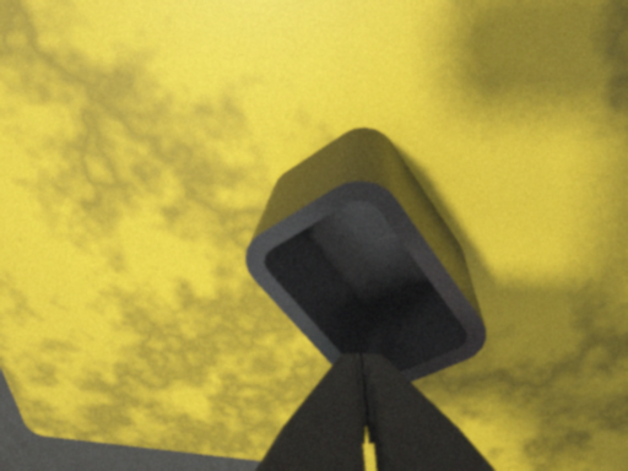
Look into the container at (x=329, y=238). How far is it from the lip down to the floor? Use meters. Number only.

0.040

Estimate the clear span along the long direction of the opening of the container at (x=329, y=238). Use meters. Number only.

0.061

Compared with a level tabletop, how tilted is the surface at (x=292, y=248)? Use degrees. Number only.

90

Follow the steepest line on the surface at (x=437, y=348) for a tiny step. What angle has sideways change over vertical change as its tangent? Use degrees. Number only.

1

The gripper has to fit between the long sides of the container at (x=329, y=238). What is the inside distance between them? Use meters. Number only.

0.039

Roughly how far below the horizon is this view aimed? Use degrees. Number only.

59

